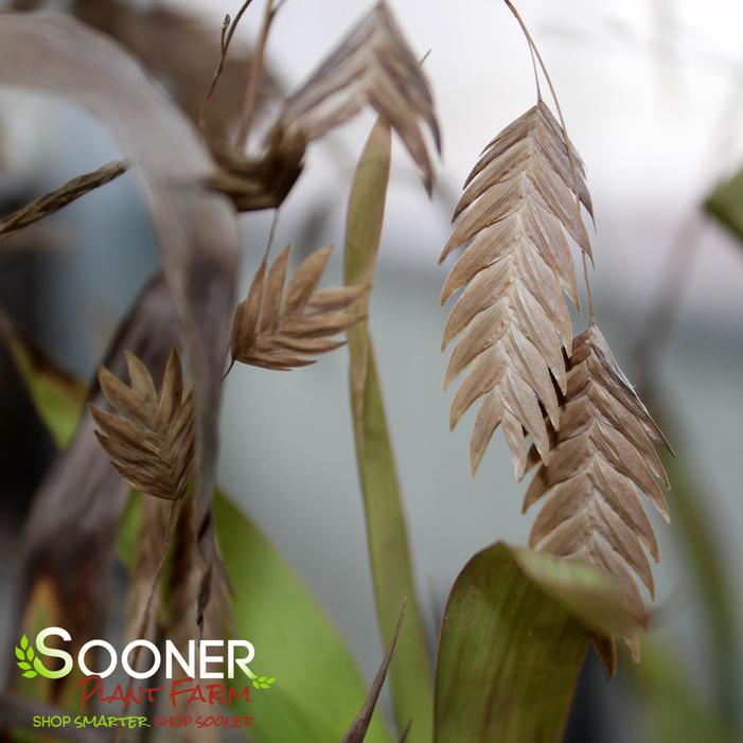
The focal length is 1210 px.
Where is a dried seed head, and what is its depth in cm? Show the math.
Position in the image: (600, 474)
Edge pixels: (594, 328), (632, 649)
Size in pixels = √((632 - 594)² + (649 - 328)²) = 323 px
Physical size ≈ 2.7 cm
Distance = focal length · physical size / size in pixels = 1210 · 2.7 / 323 = 10.1 cm
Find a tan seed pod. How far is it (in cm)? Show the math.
Position in the image: (516, 282)
Edge pixels: (516, 476), (542, 101)
Size in pixels = √((542 - 516)² + (476 - 101)²) = 376 px
Physical size ≈ 3.2 cm
Distance = focal length · physical size / size in pixels = 1210 · 3.2 / 376 = 10.3 cm
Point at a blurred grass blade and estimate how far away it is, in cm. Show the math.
Position in the image: (382, 455)
Edge pixels: (373, 128), (411, 739)
Size in pixels = √((411 - 373)² + (739 - 128)²) = 612 px
Physical size ≈ 6.0 cm
Distance = focal length · physical size / size in pixels = 1210 · 6.0 / 612 = 11.9 cm
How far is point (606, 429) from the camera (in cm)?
10.3
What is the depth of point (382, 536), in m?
0.118
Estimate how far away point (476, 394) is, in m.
0.100
